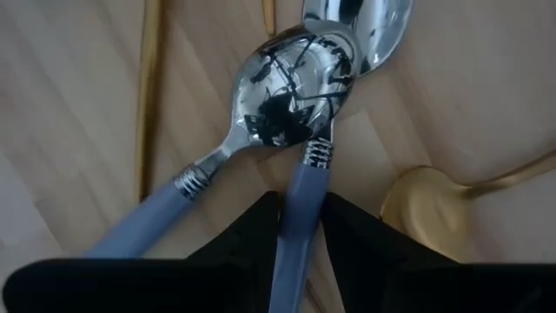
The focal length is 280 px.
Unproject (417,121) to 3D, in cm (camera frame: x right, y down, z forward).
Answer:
(5.0, -1.4, 10.2)

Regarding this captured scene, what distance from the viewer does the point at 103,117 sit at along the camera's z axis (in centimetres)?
10.7

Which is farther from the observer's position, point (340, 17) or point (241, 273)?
point (340, 17)

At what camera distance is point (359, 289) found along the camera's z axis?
73 millimetres

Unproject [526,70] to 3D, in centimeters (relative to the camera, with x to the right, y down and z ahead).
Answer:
(8.7, -3.1, 9.8)

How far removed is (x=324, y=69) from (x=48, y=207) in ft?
0.399

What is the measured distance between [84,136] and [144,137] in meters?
0.025

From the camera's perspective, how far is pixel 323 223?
102 mm

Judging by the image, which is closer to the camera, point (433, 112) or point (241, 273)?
point (241, 273)

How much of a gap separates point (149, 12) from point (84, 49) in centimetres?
2.9

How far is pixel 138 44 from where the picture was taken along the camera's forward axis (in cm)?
10.3

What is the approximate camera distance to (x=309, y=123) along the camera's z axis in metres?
0.093

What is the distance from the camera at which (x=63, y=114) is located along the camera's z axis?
108 mm

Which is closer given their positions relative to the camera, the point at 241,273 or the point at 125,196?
the point at 241,273

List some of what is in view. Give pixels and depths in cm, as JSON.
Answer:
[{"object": "pale blue handle", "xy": [298, 227], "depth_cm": 10.0}]

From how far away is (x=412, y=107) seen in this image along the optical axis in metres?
0.101

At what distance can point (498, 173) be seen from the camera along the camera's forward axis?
0.103 m

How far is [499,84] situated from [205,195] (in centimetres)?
11.5
